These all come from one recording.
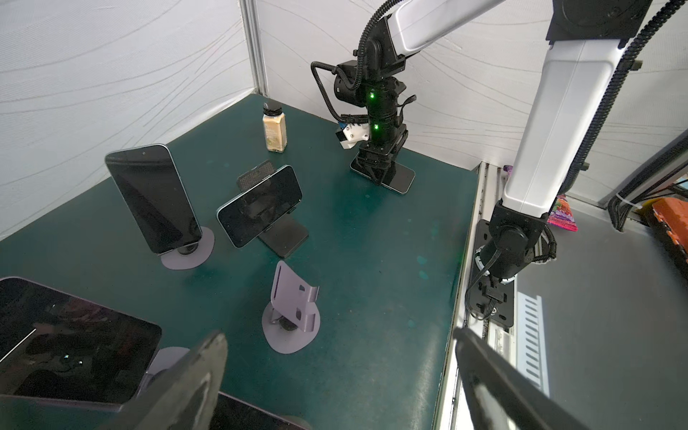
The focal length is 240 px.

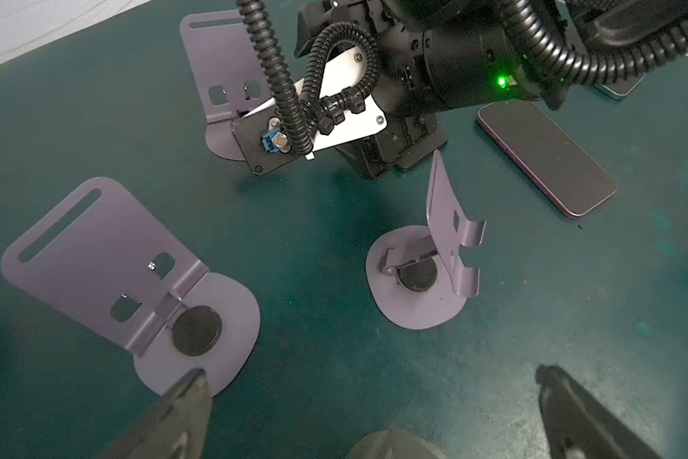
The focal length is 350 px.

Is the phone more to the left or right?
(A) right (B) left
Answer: A
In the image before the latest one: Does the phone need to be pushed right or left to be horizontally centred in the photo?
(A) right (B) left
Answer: A
